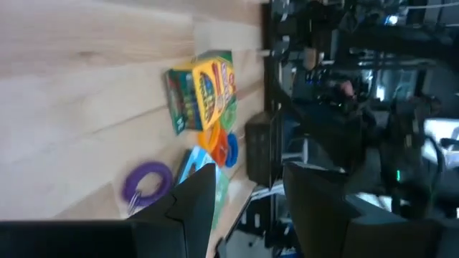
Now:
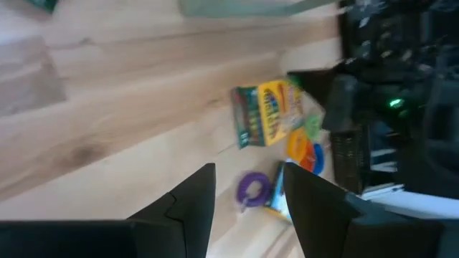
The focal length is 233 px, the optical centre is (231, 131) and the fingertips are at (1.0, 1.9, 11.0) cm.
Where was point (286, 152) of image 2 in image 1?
[197, 139]
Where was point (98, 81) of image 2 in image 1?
out of view
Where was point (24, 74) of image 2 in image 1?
out of view
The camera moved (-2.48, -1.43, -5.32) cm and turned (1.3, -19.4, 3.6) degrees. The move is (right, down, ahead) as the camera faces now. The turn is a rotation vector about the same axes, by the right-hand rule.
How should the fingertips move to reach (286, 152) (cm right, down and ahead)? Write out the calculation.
Match in image 1: (197, 139)
Lens distortion: small
With the camera's turn undone = (197, 139) rotated by (-1.3, 19.4, -3.6) degrees = (277, 144)
Shift in x = 277 − 286 = -9 px, too small to triangulate
Depth ≈ 35.5 cm
Right of the camera = (x − centre x) × depth / focal length = (286 − 231) × 35.5 / 233 = 8.4 cm
Down from the camera = (y − centre y) × depth / focal length = (152 − 131) × 35.5 / 233 = 3.2 cm
From the fingertips = (right, down, depth) − fingertips = (8.4, 3.2, 35.5) − (1.0, 1.9, 11.0) = (7.4, 1.3, 24.5) cm
Would the fingertips close on that exact spot? no
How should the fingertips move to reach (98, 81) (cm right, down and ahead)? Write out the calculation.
Match in image 1: out of view, so can't triangulate
Depth ≈ 16.0 cm
Right of the camera = (x − centre x) × depth / focal length = (98 − 231) × 16.0 / 233 = -9.1 cm
Down from the camera = (y − centre y) × depth / focal length = (81 − 131) × 16.0 / 233 = -3.4 cm
From the fingertips = (right, down, depth) − fingertips = (-9.1, -3.4, 16.0) − (1.0, 1.9, 11.0) = (-10.1, -5.3, 5.0) cm
Would the fingertips close on that exact spot? no
